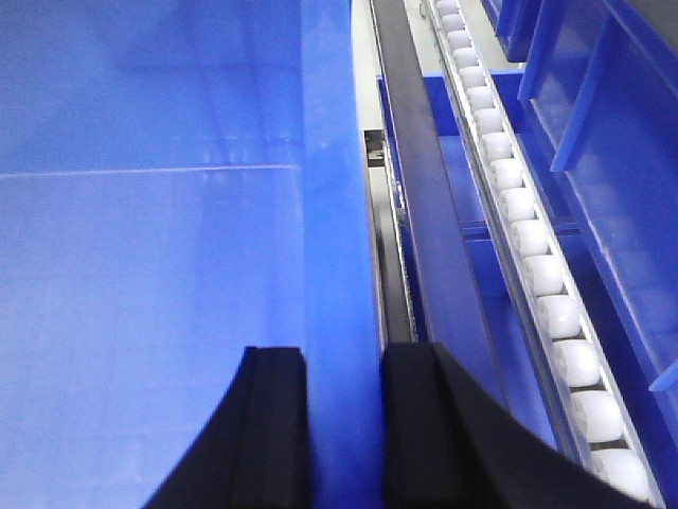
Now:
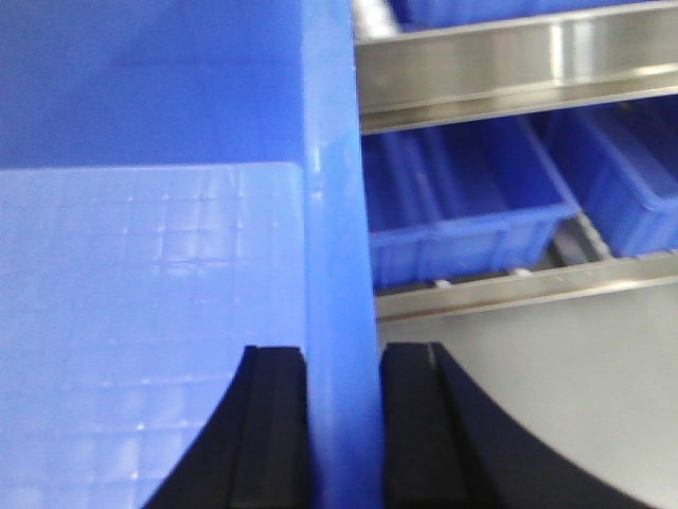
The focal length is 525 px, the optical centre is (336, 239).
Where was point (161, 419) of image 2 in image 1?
[164, 429]
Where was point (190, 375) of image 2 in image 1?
[193, 385]
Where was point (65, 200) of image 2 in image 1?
[68, 208]
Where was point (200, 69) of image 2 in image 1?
[204, 78]
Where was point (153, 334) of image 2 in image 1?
[156, 343]
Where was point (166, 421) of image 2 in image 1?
[169, 431]
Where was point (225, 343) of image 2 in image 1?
[228, 352]
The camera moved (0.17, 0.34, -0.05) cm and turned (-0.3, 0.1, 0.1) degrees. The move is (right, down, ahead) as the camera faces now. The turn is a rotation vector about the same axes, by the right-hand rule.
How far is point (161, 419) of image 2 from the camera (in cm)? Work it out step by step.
Same point in image 1: (164, 429)
Lens distortion: small
With the camera's turn undone = (164, 429) rotated by (0.3, -0.1, -0.1) degrees = (164, 426)
Parallax in y = 426 - 419 = 7 px, too small to triangulate
Estimated depth ≈ 25.8 cm
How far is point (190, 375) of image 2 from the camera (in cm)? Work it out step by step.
Same point in image 1: (193, 385)
Lens distortion: small
With the camera's turn undone = (193, 385) rotated by (0.3, -0.1, -0.1) degrees = (192, 382)
Parallax in y = 382 - 375 = 7 px, too small to triangulate
Estimated depth ≈ 26.8 cm
